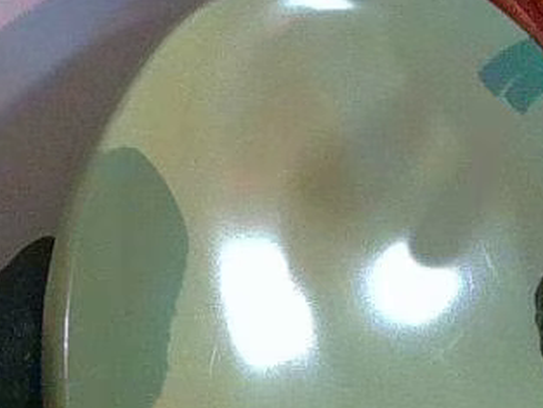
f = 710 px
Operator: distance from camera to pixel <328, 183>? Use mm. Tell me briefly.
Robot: The estimated depth of pixel <328, 183> from the camera is 156 mm.
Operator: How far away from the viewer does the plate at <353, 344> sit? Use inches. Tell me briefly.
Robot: The camera sees the plate at <353, 344> at a depth of 5.7 in.
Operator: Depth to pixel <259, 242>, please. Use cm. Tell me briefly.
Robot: The range from the camera to pixel <259, 242> is 13.6 cm.
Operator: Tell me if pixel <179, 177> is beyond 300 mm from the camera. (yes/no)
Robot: No.
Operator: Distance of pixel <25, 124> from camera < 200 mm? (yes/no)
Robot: Yes.
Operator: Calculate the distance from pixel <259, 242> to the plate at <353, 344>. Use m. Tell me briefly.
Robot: A string stretched from pixel <259, 242> to the plate at <353, 344> would measure 0.030 m.
